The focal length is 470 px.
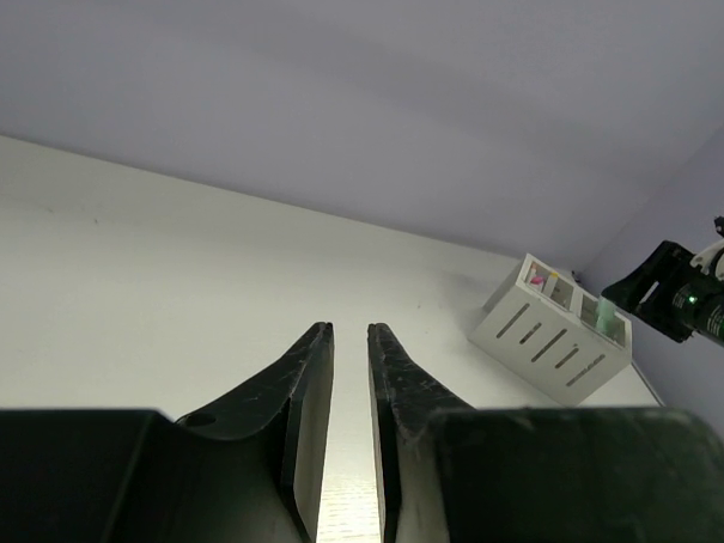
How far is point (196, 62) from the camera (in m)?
0.63

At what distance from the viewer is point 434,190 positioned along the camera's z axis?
0.85 metres

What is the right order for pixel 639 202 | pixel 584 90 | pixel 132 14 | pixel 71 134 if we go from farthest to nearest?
pixel 639 202
pixel 584 90
pixel 71 134
pixel 132 14

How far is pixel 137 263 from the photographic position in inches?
22.43

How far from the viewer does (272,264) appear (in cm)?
66.7

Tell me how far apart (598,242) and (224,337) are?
85.6 cm

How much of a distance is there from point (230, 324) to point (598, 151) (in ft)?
2.37

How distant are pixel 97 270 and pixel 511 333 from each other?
55.2 cm

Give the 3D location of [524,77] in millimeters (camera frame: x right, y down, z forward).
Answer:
(254, -303, 727)

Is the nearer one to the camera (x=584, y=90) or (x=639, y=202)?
(x=584, y=90)

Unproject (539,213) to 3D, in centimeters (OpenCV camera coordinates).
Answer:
(35.7, -11.7, 93.8)

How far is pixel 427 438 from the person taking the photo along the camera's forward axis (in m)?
0.04

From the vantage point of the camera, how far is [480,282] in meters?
0.86

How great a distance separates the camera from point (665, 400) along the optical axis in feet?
2.82

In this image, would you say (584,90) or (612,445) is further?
(584,90)

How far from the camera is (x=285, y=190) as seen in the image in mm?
796

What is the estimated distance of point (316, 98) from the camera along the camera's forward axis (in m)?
0.69

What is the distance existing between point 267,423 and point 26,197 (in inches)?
25.67

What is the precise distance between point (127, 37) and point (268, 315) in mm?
393

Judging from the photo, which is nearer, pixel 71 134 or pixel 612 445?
pixel 612 445

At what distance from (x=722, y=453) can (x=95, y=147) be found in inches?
31.37

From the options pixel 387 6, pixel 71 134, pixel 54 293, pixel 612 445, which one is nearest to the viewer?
pixel 612 445

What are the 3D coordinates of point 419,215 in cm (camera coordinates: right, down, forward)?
(10.9, -10.5, 88.7)
